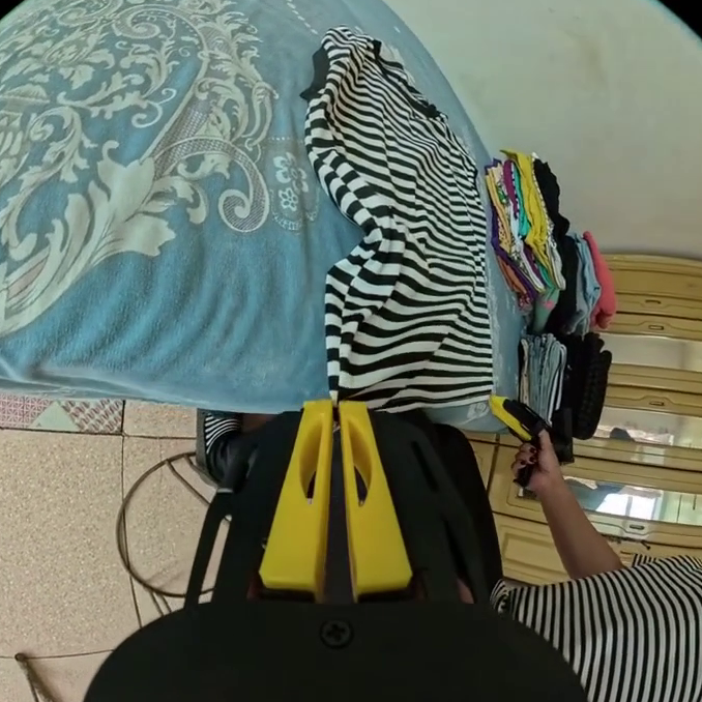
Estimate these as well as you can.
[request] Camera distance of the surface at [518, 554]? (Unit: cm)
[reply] About 128.8 cm.
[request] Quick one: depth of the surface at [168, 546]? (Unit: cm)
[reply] About 59.6 cm.
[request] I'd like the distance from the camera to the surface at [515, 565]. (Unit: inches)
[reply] About 50.0 in.
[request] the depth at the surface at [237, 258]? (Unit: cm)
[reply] About 19.8 cm.
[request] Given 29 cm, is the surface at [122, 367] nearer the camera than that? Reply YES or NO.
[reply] YES.
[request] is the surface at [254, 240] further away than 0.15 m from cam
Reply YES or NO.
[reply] YES.
